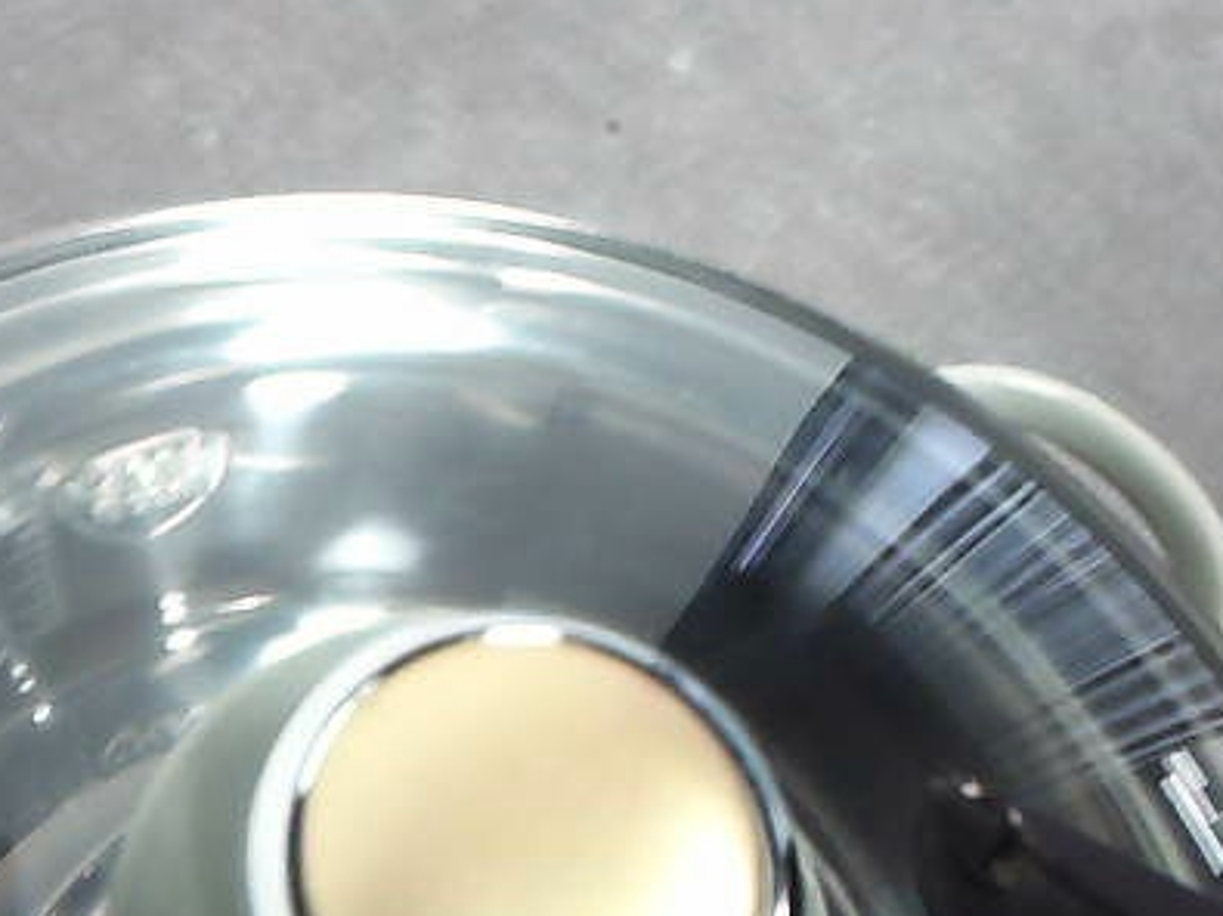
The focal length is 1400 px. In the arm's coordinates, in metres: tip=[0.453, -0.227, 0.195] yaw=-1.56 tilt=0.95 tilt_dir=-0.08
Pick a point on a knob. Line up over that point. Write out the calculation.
Knob: at (534, 877)
Where the gripper would land: (449, 821)
Error right in the picture ~ 0.006 m
Error up in the picture ~ -0.010 m
Picture right, in the arm's axes = (cos(yaw), sin(yaw)) = (cos(-1.56), sin(-1.56)) = (0.011, -1.000)
Picture up, in the arm's axes = (-sin(yaw), cos(yaw)) = (1.000, 0.011)
Move = error right * picture right + error up * picture up = 0.006 * (0.011, -1.000) + (-0.010) * (1.000, 0.011) = (-0.010, -0.006) m
New position = tip + move = (0.453, -0.227) + (-0.010, -0.006) = (0.443, -0.233) m
Length of the move = sqrt((-0.010)**2 + (-0.006)**2) = 0.012 m
Already lined up (within 0.02 m)? 0.012 < 0.02, so yes
